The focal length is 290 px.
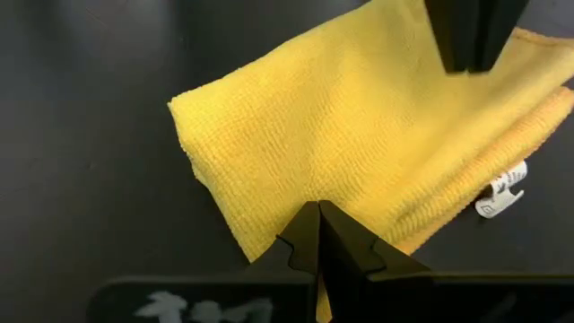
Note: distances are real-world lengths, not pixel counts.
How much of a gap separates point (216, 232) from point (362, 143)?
0.227ft

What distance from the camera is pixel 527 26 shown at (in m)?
0.184

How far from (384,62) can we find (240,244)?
10.3cm

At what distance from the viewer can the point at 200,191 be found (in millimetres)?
121

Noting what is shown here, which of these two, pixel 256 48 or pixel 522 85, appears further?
pixel 256 48

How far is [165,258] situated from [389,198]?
3.43 inches

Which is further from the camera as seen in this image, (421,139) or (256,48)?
(256,48)

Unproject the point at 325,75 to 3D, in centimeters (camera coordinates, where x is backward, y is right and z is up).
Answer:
(-12.8, 1.6, 3.8)

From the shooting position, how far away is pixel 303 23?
0.573 feet

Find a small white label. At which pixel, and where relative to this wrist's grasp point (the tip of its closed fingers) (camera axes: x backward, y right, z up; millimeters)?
(500,188), offset (-13, 79, 7)

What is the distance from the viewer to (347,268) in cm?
6.8

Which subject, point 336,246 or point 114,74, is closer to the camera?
point 336,246

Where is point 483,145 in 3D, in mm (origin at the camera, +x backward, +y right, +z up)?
(-121, 82, 7)

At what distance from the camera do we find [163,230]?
0.112 metres

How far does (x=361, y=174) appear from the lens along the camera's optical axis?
0.116m

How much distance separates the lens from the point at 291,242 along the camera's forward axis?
0.071 m

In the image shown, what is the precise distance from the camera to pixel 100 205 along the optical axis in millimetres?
116

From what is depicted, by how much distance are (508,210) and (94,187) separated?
0.573 feet
